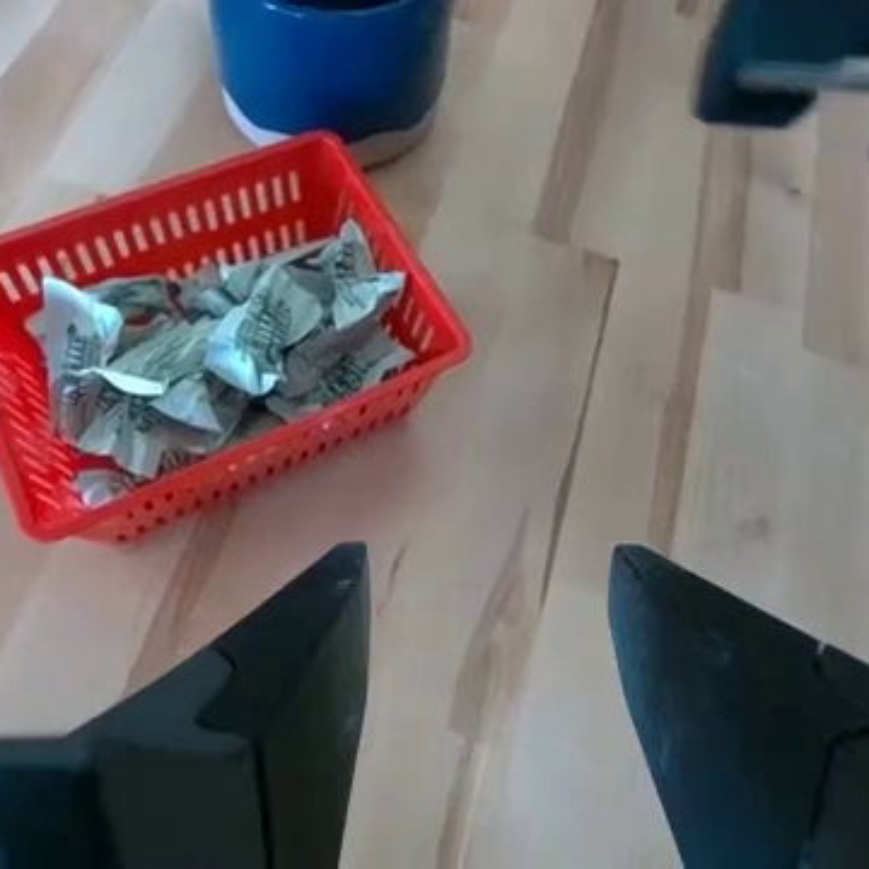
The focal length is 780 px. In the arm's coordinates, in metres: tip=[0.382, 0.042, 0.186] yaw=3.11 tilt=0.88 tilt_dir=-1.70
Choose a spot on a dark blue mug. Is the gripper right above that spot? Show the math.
Dark blue mug: pixel (331, 63)
Going straight down, the gripper lands at: (396, 759)
Offset right in the picture ≈ -0.036 m
Offset up in the picture ≈ 0.247 m
Picture right, in the arm's axes = (cos(yaw), sin(yaw)) = (cos(3.11), sin(3.11)) = (-1.000, 0.032)
Picture up, in the arm's axes = (-sin(yaw), cos(yaw)) = (-0.032, -1.000)
Move = offset right × picture right + offset up × picture up = -0.036 × (-1.000, 0.032) + 0.247 × (-0.032, -1.000) = (0.028, -0.248) m
Goal = tip + move = (0.382, 0.042) + (0.028, -0.248) = (0.410, -0.206) m
Distance to move = √(0.028² + (-0.248)²) = 0.250 m
Lined up (within 0.02 m)? 0.250 ≥ 0.02, so no
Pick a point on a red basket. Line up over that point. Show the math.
Red basket: pixel (273, 201)
Going straight down, the gripper lands at: (396, 759)
Offset right in the picture ≈ -0.056 m
Offset up in the picture ≈ 0.201 m
Picture right, in the arm's axes = (cos(yaw), sin(yaw)) = (cos(3.11), sin(3.11)) = (-1.000, 0.032)
Picture up, in the arm's axes = (-sin(yaw), cos(yaw)) = (-0.032, -1.000)
Move = offset right × picture right + offset up × picture up = -0.056 × (-1.000, 0.032) + 0.201 × (-0.032, -1.000) = (0.050, -0.203) m
Goal = tip + move = (0.382, 0.042) + (0.050, -0.203) = (0.432, -0.161) m
Distance to move = √(0.050² + (-0.203)²) = 0.209 m
Lined up before moving (within 0.02 m)? 0.209 ≥ 0.02, so no
